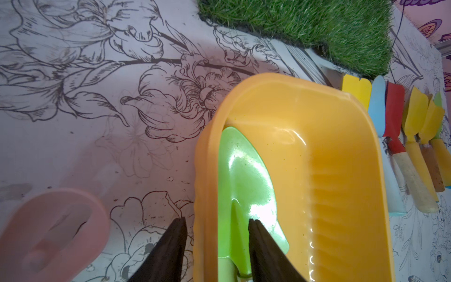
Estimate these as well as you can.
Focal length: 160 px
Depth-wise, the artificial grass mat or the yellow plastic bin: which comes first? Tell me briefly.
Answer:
The nearer one is the yellow plastic bin.
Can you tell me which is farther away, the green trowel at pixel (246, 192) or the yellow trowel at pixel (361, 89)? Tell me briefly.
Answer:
The yellow trowel is the farther one.
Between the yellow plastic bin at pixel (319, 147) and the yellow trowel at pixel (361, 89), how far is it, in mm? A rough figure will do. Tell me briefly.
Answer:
Close to 123 millimetres.
